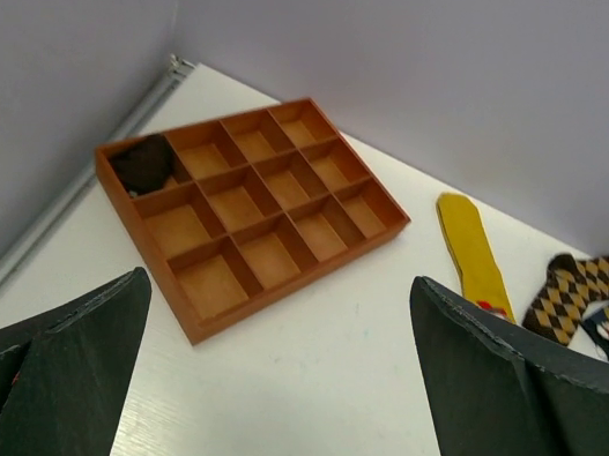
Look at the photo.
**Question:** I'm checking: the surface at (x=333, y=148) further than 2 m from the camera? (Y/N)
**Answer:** N

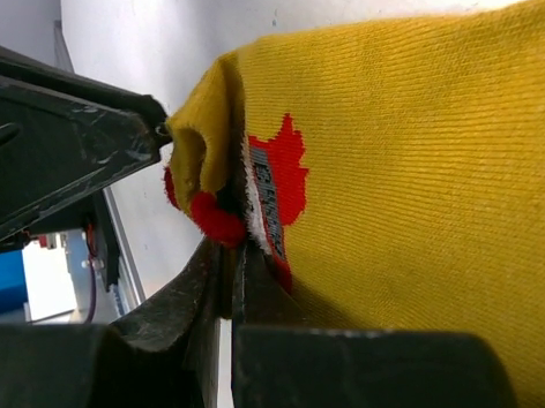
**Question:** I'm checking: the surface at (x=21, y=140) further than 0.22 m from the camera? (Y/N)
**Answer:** N

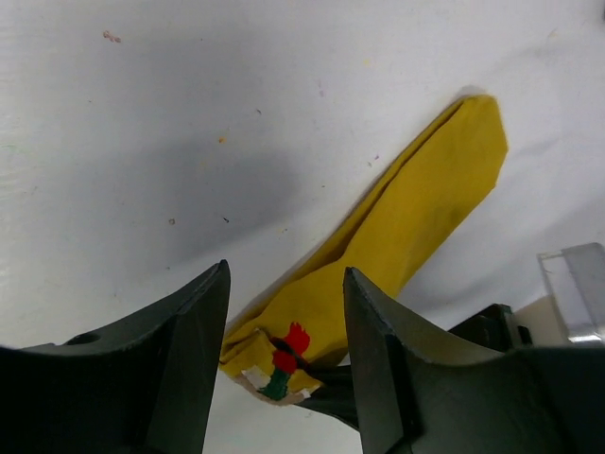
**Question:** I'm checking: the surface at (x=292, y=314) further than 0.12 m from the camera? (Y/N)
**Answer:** Y

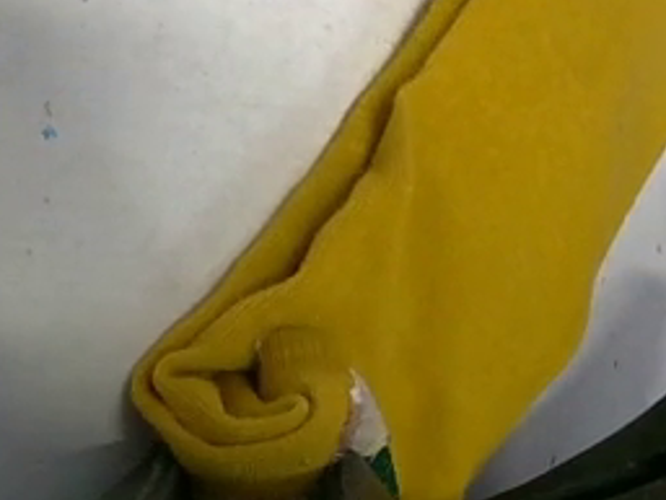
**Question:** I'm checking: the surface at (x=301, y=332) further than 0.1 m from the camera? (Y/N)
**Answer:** Y

